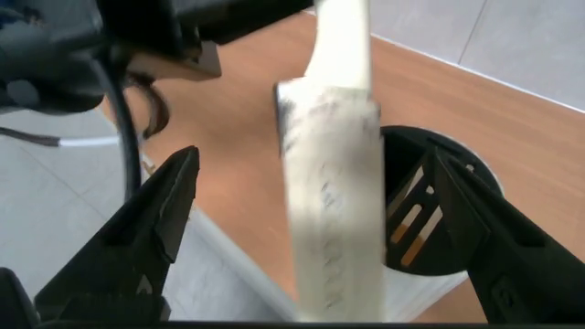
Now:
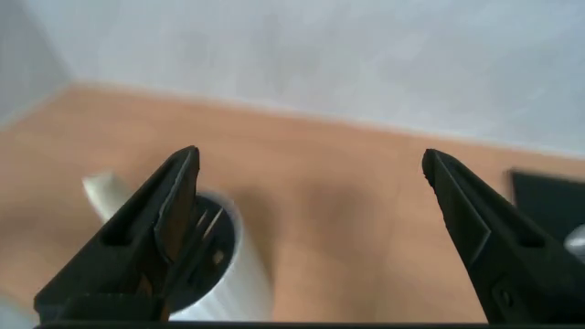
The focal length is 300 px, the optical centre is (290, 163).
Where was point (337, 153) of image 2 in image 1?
[527, 131]
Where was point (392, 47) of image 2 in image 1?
out of view
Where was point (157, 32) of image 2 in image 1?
out of view
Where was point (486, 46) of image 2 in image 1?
out of view
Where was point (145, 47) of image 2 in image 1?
out of view
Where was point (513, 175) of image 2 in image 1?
out of view
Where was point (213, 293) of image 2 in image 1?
hidden
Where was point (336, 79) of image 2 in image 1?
[576, 36]
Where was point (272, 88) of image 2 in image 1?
[468, 31]
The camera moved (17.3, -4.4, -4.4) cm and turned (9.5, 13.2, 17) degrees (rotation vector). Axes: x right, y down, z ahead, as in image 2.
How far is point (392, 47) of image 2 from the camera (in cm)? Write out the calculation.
In image 1: out of view, so can't triangulate
Estimated depth ≈ 56.0 cm
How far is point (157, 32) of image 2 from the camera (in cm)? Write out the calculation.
In image 1: out of view, so can't triangulate
Estimated depth ≈ 73.8 cm
